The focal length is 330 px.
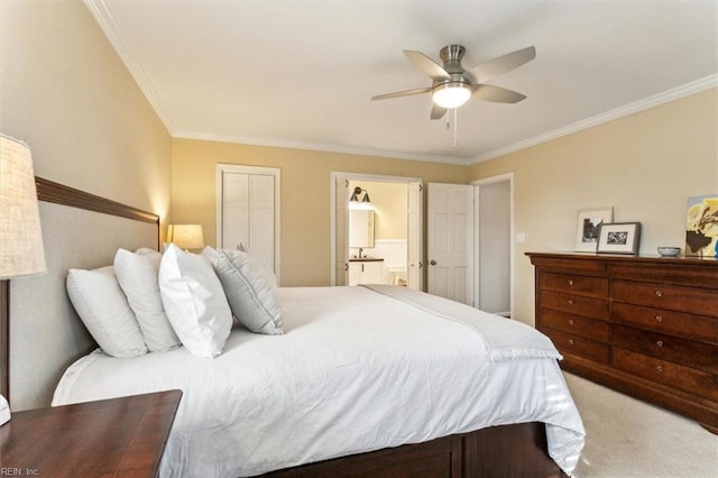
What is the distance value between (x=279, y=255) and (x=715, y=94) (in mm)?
4312

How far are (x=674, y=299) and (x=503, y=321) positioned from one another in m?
1.58

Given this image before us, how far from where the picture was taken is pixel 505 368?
1.52 metres

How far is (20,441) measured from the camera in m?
0.73

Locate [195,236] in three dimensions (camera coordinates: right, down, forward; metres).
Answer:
(-1.69, -0.03, 3.45)

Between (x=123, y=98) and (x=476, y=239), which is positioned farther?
(x=476, y=239)

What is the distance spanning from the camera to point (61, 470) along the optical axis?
25.4 inches

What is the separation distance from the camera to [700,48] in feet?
7.17

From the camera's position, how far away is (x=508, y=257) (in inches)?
217

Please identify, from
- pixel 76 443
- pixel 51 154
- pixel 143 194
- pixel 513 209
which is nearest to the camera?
pixel 76 443

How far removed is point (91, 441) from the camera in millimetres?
741

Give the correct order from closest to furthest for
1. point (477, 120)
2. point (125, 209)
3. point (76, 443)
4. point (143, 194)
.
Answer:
point (76, 443) → point (125, 209) → point (143, 194) → point (477, 120)

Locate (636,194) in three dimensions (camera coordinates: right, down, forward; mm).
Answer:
(2570, -410, 3078)

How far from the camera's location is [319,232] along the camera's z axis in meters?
4.41

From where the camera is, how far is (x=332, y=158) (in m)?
4.47

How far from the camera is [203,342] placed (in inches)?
52.6

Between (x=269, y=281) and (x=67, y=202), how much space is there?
0.93 m

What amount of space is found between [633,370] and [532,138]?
8.89ft

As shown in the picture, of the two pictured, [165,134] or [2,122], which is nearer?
[2,122]

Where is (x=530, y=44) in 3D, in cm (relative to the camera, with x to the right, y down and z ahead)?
(111, -126, 216)

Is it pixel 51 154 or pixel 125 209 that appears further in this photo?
pixel 125 209

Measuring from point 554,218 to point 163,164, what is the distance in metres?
4.35

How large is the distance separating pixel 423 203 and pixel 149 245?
348 centimetres
